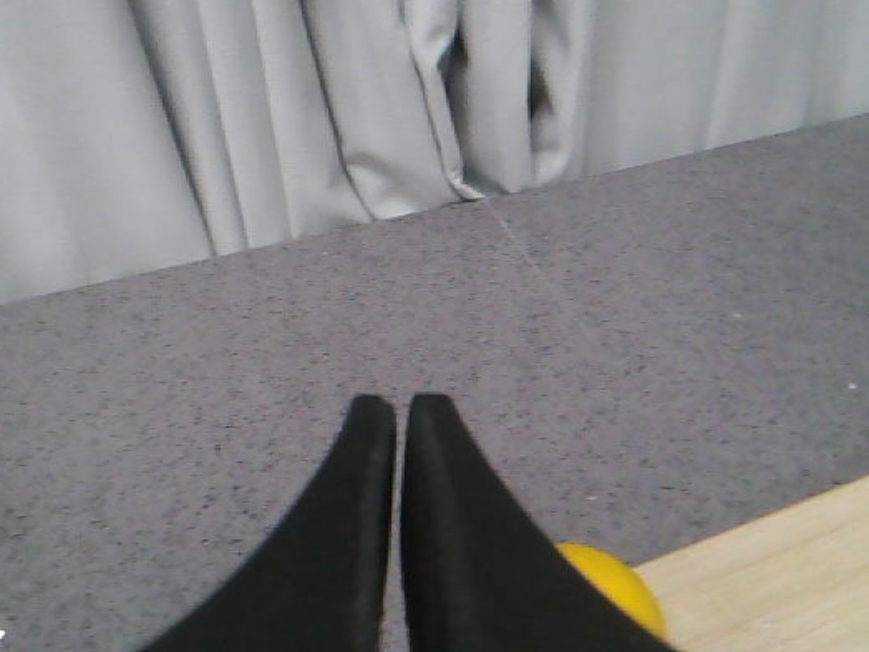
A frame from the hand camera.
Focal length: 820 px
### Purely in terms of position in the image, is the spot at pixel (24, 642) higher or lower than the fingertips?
lower

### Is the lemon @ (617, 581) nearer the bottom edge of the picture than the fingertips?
yes

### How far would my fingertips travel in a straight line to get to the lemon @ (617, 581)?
7.8 in

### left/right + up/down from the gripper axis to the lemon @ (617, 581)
right 2.9 in; down 5.5 in

